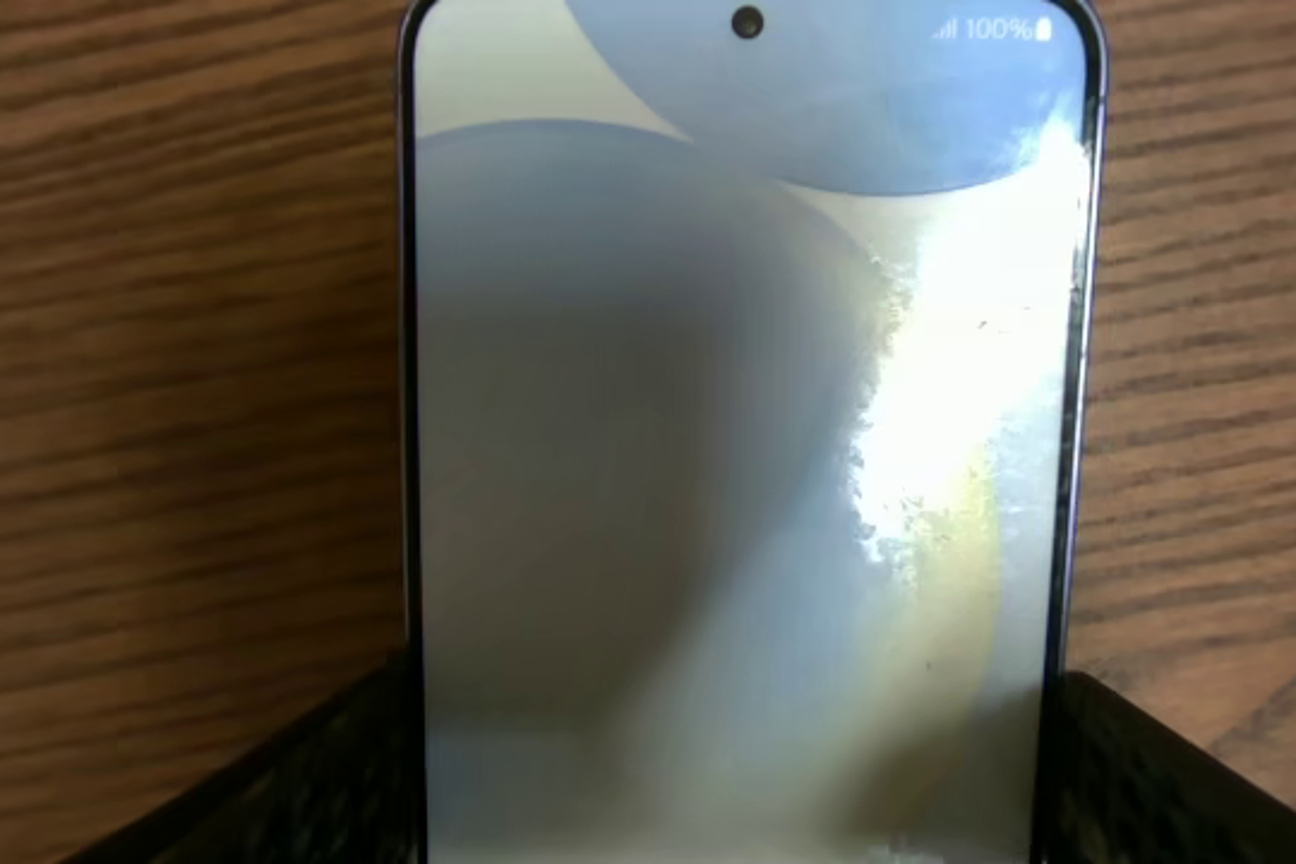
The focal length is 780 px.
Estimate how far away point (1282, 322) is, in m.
0.095
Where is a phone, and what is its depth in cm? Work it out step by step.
Location: (750, 195)
Opposite edges: (406, 432), (1078, 432)
Size in pixels = 1078 - 406 = 672 px
Real size ≈ 7.2 cm
Distance from the camera = focal length · real size / size in pixels = 780 · 7.2 / 672 = 8.4 cm
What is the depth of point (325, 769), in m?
0.072
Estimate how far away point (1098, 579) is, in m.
0.099
